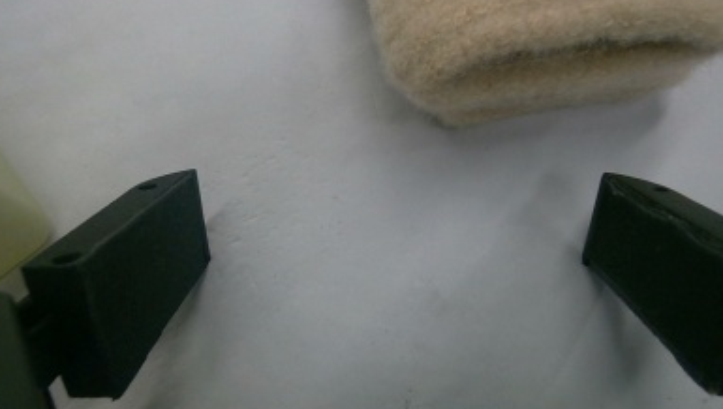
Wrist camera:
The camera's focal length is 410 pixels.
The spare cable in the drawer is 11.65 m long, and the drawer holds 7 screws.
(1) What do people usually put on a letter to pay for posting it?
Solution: A postage stamp
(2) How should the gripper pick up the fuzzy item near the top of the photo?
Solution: Pinch a fold and lift gently
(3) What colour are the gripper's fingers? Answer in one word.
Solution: Black
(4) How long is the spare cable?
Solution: 11.65 m
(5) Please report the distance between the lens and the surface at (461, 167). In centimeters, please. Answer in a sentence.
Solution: The depth is 10.8 cm.
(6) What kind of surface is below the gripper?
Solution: A smooth, pale grey-white surface
